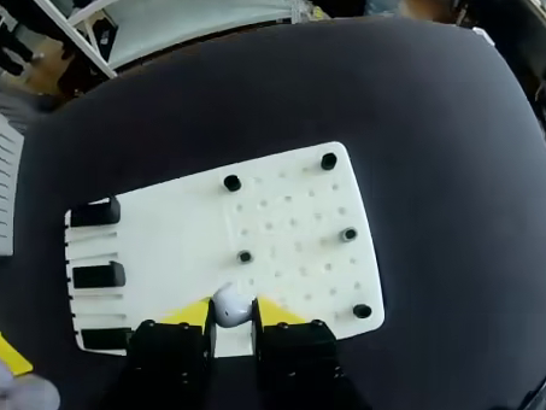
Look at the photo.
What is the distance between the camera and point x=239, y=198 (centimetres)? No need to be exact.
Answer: Its depth is about 21 centimetres.
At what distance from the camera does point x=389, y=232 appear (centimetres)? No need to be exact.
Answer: Looks like 20 centimetres.
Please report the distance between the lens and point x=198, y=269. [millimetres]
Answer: Approximately 195 millimetres.
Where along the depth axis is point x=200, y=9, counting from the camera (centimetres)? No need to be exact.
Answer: It's roughly 113 centimetres from the lens.
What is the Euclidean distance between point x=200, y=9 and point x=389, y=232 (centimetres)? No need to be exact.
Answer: Around 159 centimetres.
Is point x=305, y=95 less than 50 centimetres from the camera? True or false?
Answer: True.
